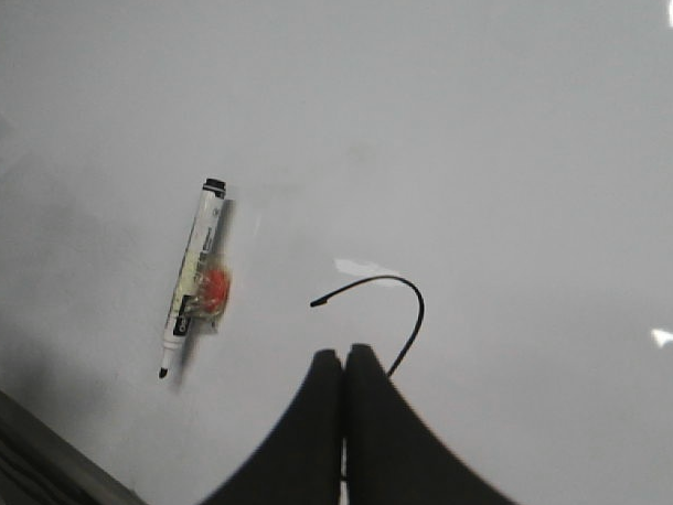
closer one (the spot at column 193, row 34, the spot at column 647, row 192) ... the spot at column 647, row 192
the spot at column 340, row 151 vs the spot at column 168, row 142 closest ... the spot at column 340, row 151
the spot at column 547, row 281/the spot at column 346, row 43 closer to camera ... the spot at column 547, row 281
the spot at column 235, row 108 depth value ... 39cm
